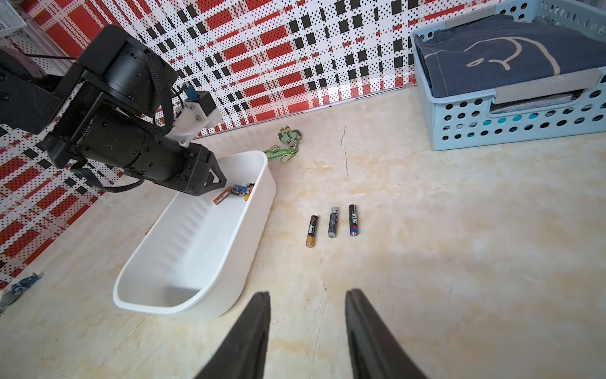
Along the camera's viewing axis, the slim dark battery at x=352, y=207 is 29.2 cm out.
To center on the storage box at x=461, y=121, the arm must translate right.
The lateral correction needed for the slim dark battery at x=352, y=207 is to the right.
The gripper's vertical error to the storage box at x=461, y=121, expressed in its own frame, is 3.5 cm up.
